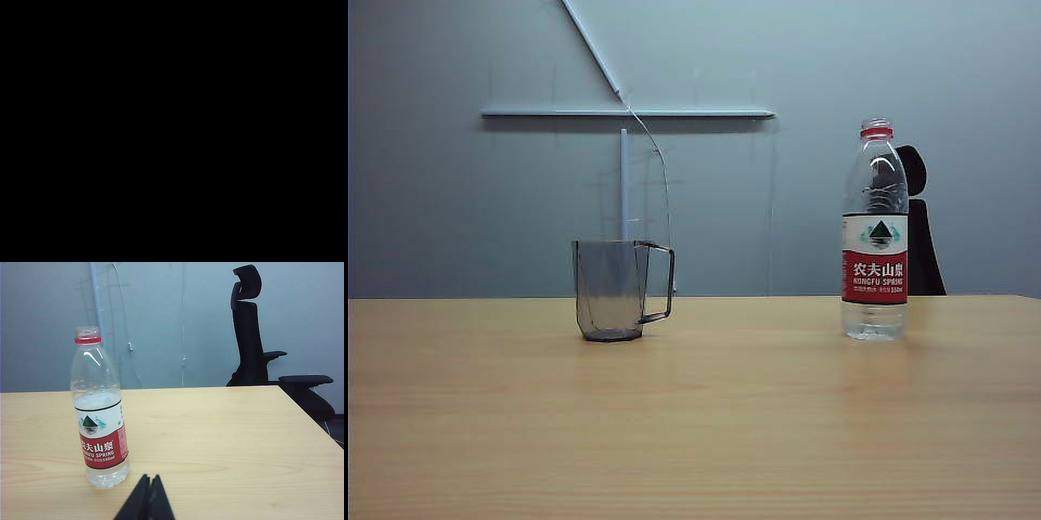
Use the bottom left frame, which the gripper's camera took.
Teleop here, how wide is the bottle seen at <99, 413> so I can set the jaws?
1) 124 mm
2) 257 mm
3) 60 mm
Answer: 3) 60 mm
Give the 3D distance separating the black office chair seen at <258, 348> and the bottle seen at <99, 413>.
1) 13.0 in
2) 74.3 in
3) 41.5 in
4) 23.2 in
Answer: 3) 41.5 in
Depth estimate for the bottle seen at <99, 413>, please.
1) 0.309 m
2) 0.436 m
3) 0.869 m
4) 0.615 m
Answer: 1) 0.309 m
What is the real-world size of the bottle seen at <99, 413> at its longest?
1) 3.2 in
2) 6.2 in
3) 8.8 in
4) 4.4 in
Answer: 3) 8.8 in
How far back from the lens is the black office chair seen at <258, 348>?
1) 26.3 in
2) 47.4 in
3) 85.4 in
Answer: 2) 47.4 in
